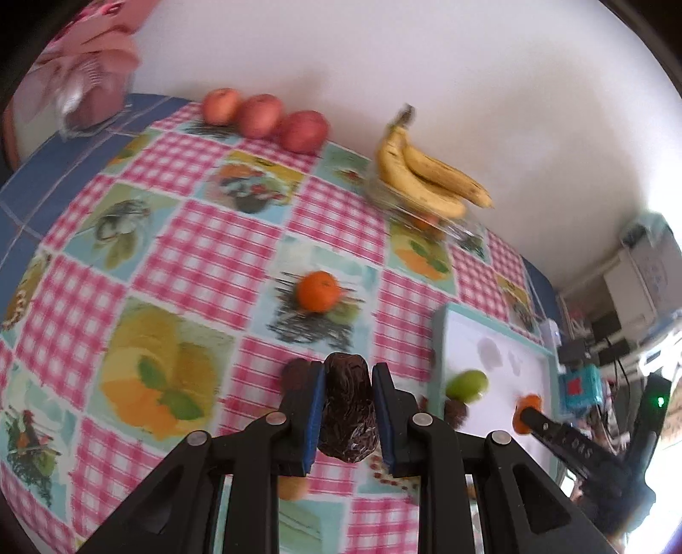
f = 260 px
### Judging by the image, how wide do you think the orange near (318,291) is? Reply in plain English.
Maybe 1.6 inches.

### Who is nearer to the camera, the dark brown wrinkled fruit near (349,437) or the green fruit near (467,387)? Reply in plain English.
The dark brown wrinkled fruit is closer to the camera.

